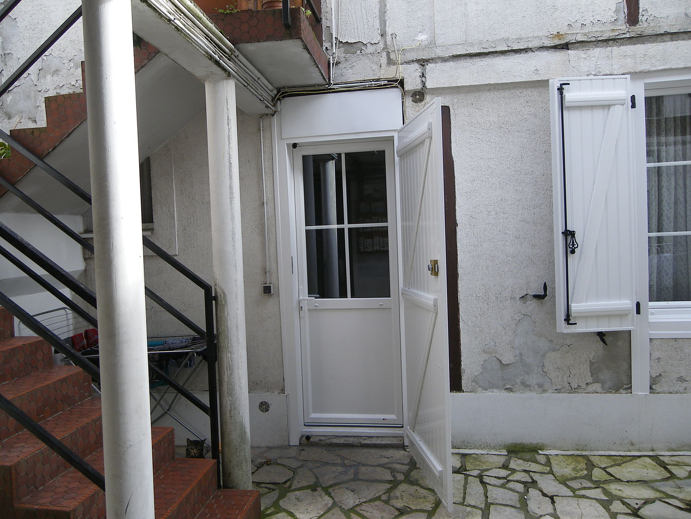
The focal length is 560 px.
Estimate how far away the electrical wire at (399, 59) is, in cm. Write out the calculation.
Edges: (420, 40), (398, 79)
Actual span ≈ 32.8 cm
Span in the image = √((420 − 398)² + (79 − 40)²) = 45 px
Distance from the camera = focal length × actual span / span in the image = 560 × 32.8 / 45 = 408.2 cm
